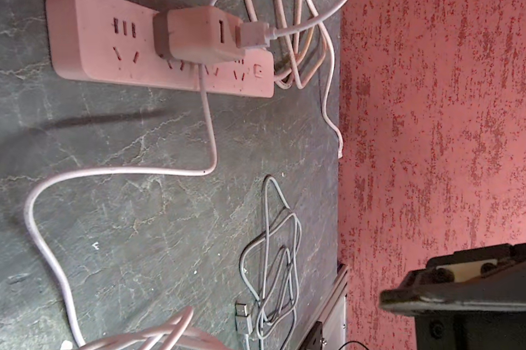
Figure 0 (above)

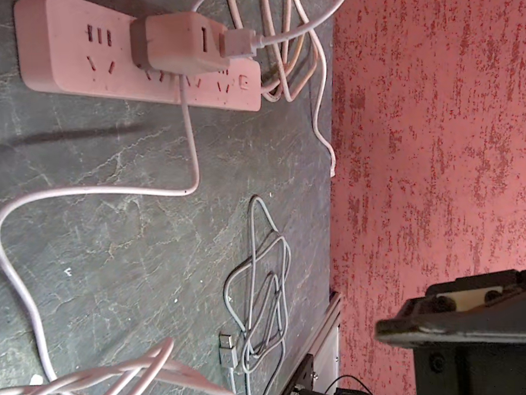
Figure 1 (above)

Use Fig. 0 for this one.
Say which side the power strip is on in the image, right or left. left
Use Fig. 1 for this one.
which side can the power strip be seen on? left
